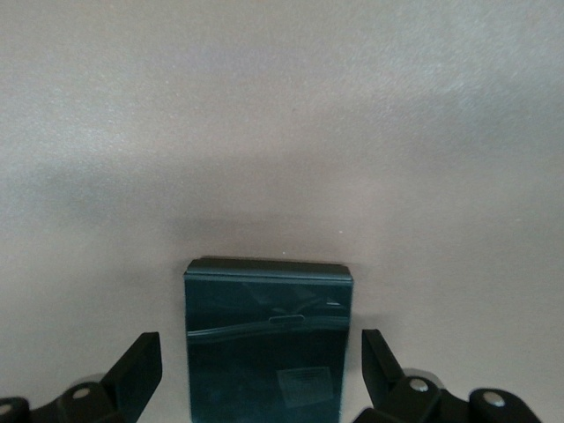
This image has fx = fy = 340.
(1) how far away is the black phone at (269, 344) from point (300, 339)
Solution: ~14 mm
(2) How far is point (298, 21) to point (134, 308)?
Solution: ~146 mm
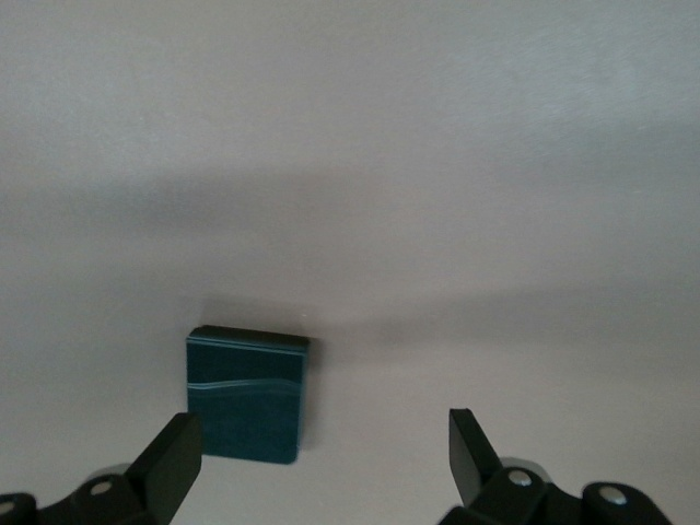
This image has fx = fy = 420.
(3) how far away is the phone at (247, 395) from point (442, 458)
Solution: ~132 mm
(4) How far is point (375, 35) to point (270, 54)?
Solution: ~54 mm
